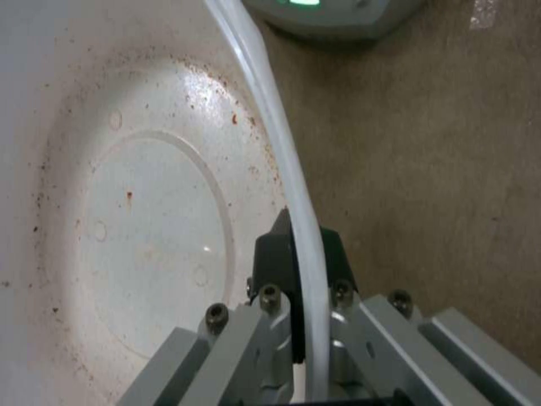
Prompt: Could you estimate how far the spot at pixel (x=224, y=290) is from the camera? In centimeters, please. Format: JSON
Response: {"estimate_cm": 16.8}

Prompt: Could you estimate how far the spot at pixel (x=270, y=301) is from the camera? In centimeters, please. Format: JSON
Response: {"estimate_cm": 9.0}

Prompt: Could you estimate how far the spot at pixel (x=519, y=201) is from the camera? In centimeters, please. Format: JSON
Response: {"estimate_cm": 58.4}

Prompt: Could you estimate how far the spot at pixel (x=270, y=256) is from the camera? In centimeters, please. Format: JSON
Response: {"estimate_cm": 11.0}

Prompt: Could you estimate how far the spot at pixel (x=30, y=306) is from the camera? In centimeters, please. Format: JSON
Response: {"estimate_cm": 17.1}

